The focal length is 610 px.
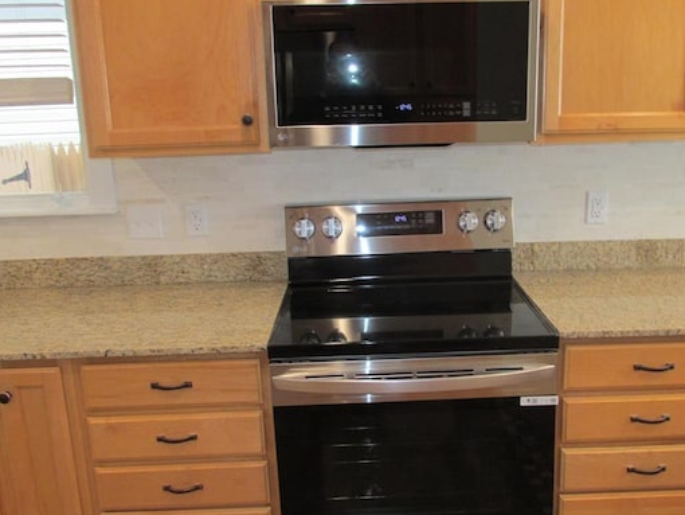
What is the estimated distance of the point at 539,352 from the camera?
5.01 feet

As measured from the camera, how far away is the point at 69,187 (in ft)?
6.89

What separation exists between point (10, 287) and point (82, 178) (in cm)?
44

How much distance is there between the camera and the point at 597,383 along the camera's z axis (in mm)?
1556

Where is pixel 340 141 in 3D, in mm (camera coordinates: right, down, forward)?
(-4, -308, 1634)

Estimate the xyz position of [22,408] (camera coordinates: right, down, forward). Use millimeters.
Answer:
(-811, 381, 1602)

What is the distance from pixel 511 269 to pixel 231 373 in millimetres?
1003

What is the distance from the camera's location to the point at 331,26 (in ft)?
5.16

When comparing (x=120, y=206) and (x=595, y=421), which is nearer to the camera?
(x=595, y=421)

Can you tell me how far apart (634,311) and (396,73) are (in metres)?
0.91

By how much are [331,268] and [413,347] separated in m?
0.57

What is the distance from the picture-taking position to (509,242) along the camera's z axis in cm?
201

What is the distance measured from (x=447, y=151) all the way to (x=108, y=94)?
1.04 meters

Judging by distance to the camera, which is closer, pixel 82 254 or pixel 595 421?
pixel 595 421

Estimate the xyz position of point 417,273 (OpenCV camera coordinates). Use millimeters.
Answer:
(248, 53, 2024)

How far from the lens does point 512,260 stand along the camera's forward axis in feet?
6.77

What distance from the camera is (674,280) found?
1918 millimetres

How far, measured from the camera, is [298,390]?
5.03 feet

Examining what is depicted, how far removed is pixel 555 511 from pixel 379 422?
551 mm

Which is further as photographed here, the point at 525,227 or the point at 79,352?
the point at 525,227

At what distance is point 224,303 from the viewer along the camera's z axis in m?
1.88
